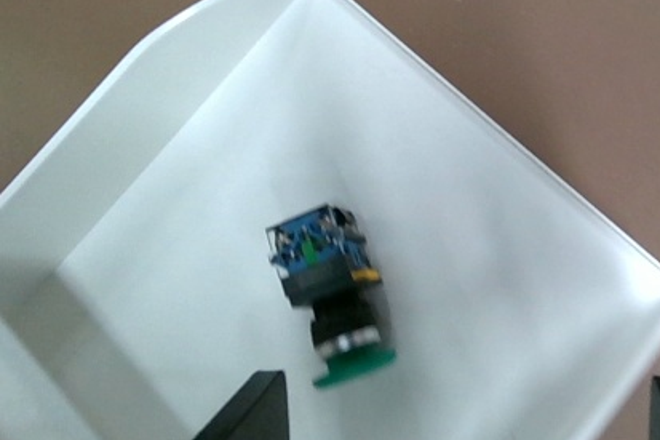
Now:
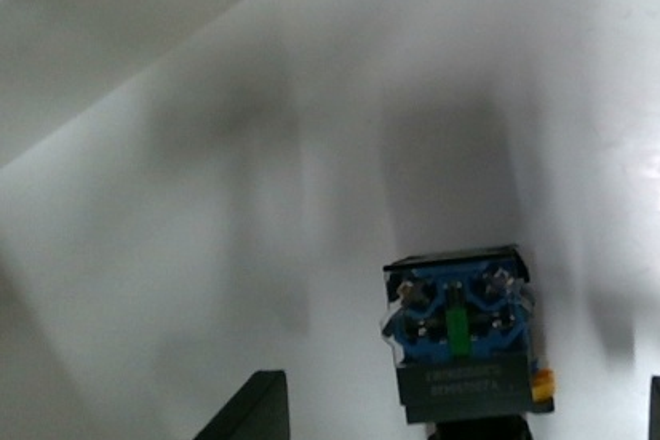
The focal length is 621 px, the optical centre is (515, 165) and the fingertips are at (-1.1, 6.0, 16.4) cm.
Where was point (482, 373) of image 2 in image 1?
[323, 270]
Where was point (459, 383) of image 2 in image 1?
[313, 278]
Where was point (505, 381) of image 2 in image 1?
[336, 272]
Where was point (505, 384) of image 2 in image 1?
[337, 273]
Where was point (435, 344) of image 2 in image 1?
[298, 262]
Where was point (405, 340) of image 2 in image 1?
[283, 264]
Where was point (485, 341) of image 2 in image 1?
[322, 254]
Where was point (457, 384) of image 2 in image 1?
[312, 279]
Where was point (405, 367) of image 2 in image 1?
[285, 277]
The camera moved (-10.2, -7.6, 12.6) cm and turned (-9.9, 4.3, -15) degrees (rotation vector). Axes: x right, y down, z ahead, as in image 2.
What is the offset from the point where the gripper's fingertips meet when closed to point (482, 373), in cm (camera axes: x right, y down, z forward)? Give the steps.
Same point in image 1: (323, 270)
Lens distortion: small
Without the rotation = (323, 270) rotated by (9.9, -4.3, 15) degrees = (265, 104)
Parallax in y = 104 - 373 = -269 px
Pixels from centre = 104 - 165 = -61 px
Depth = (focal length × move down - pixels from centre × move ahead) / parallax = (621 × (-7.6) - (-61) × 12.6) / (-269) = (-4719.6 - (-768.6)) / (-269) = -3951 / (-269) = 14.7 cm
Right of the camera = (x - centre x) × depth / focal length = (482 - 515) × 14.7 / 621 = -0.8 cm
Down from the camera = (y - centre y) × depth / focal length = (373 - 165) × 14.7 / 621 = 4.9 cm
From the fingertips = (right, down, depth) - fingertips = (-0.8, 4.9, 14.7) - (-1.1, 6.0, 16.4) = (0.3, -1.1, -1.7) cm
Between the fingers? maybe
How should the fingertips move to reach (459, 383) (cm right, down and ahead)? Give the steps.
Same point in image 1: (313, 278)
Lens distortion: small
Without the rotation = (313, 278) rotated by (9.9, -4.3, 15) degrees = (254, 109)
Parallax in y = 109 - 383 = -274 px
Pixels from centre = 109 - 165 = -56 px
Depth = (focal length × move down - pixels from centre × move ahead) / parallax = (621 × (-7.6) - (-56) × 12.6) / (-274) = (-4719.6 - (-705.6)) / (-274) = -4014 / (-274) = 14.6 cm
Right of the camera = (x - centre x) × depth / focal length = (459 - 515) × 14.6 / 621 = -1.3 cm
Down from the camera = (y - centre y) × depth / focal length = (383 - 165) × 14.6 / 621 = 5.1 cm
From the fingertips = (right, down, depth) - fingertips = (-1.3, 5.1, 14.6) - (-1.1, 6.0, 16.4) = (-0.2, -0.9, -1.8) cm
Between the fingers? maybe
